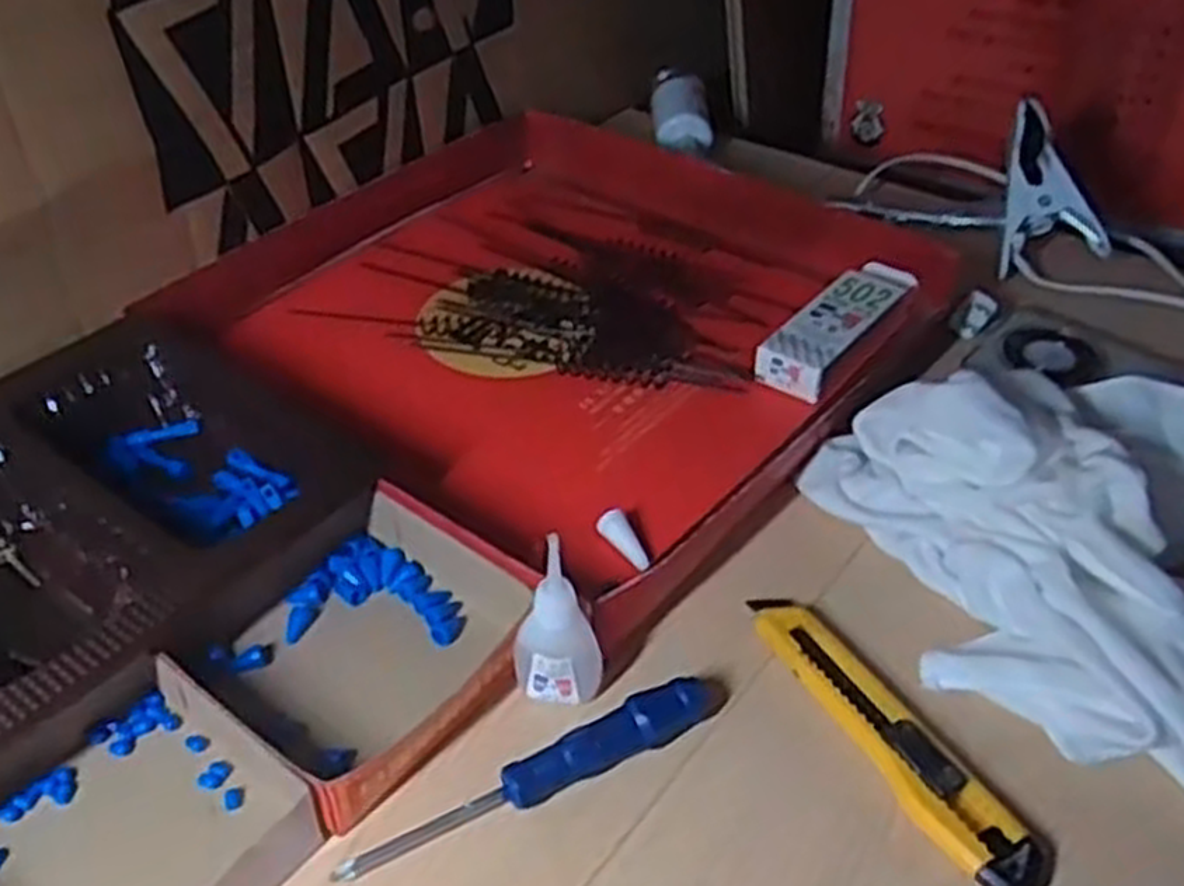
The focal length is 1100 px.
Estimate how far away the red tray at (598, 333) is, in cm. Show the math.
Edge pixels: (131, 305), (621, 664)
Real size across the line of sight ≈ 36.1 cm
Apparent size = sqrt((621 - 131)^2 + (664 - 305)^2) = 607 px
Distance = focal length * real size / apparent size = 1100 * 36.1 / 607 = 65.4 cm
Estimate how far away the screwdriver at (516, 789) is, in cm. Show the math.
Edge pixels: (330, 876), (719, 692)
Real size across the line of sight ≈ 16.7 cm
Apparent size = sqrt((719 - 330)^2 + (876 - 692)^2) = 430 px
Distance = focal length * real size / apparent size = 1100 * 16.7 / 430 = 42.7 cm
